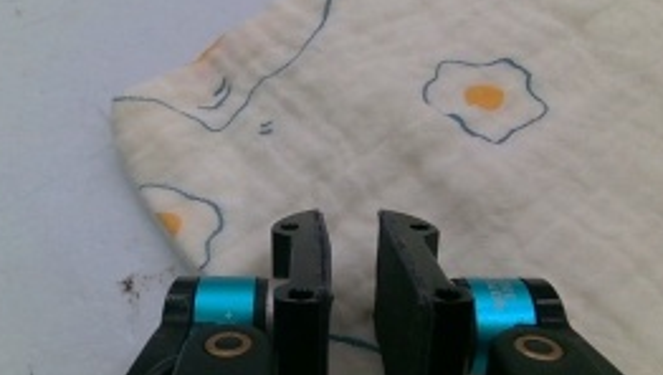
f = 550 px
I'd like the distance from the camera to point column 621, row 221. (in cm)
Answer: 11.9 cm
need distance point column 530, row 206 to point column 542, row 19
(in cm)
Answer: 6.0 cm
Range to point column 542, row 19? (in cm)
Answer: 15.5 cm
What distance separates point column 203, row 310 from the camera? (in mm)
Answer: 78 mm
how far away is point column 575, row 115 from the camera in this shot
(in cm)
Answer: 13.6 cm
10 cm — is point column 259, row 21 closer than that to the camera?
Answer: nope
